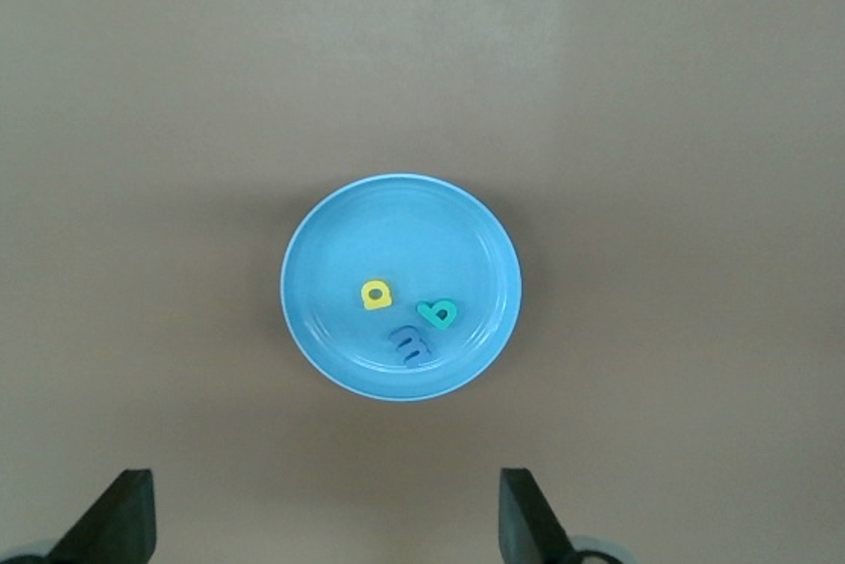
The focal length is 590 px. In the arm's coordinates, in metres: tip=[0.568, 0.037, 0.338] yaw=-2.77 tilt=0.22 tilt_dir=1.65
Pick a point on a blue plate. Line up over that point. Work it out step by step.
Blue plate: pixel (392, 216)
Where the gripper would land: (378, 216)
Error right in the image ≈ 0.010 m
Error up in the image ≈ -0.001 m
Image right, in the arm's axes = (cos(yaw), sin(yaw)) = (cos(-2.77), sin(-2.77)) = (-0.932, -0.363)
Image up, in the arm's axes = (-sin(yaw), cos(yaw)) = (0.363, -0.932)
Move = error right × image right + error up × image up = 0.010 × (-0.932, -0.363) + (-0.001) × (0.363, -0.932) = (-0.010, -0.003) m
Target = tip + move = (0.568, 0.037) + (-0.010, -0.003) = (0.558, 0.034) m
Distance to move = √((-0.010)² + (-0.003)²) = 0.010 m
Already lined up (within 0.02 m)? 0.010 < 0.02, so yes
